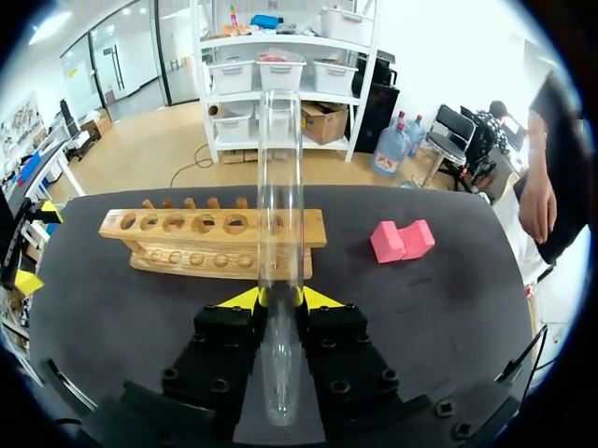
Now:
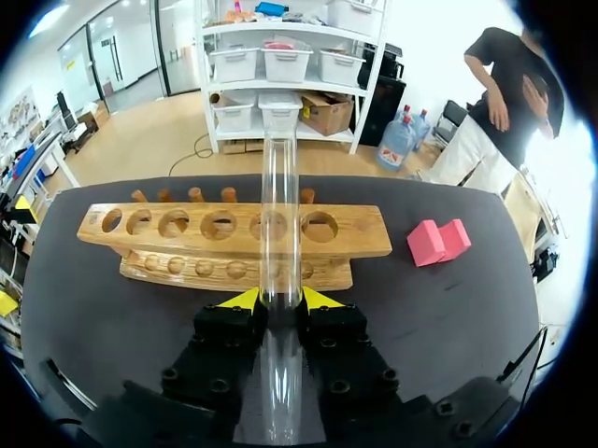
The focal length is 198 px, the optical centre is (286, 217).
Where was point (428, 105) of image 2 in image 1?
[423, 111]
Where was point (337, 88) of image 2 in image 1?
[331, 97]
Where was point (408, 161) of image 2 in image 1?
[404, 166]
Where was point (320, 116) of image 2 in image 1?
[315, 125]
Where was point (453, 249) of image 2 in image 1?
[416, 248]
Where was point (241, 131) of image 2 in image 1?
[239, 141]
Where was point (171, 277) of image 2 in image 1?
[172, 266]
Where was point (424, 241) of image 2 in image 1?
[383, 240]
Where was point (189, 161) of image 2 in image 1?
[190, 170]
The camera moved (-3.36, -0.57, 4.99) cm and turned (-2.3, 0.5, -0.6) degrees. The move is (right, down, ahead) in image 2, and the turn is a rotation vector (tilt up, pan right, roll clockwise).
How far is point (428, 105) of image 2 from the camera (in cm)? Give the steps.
Same point in image 1: (423, 111)
Lens distortion: too large to triangulate
Depth by eye: about 148.7 cm
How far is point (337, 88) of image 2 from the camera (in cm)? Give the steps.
Same point in image 1: (331, 97)
Lens distortion: too large to triangulate
Depth by eye: about 107.8 cm
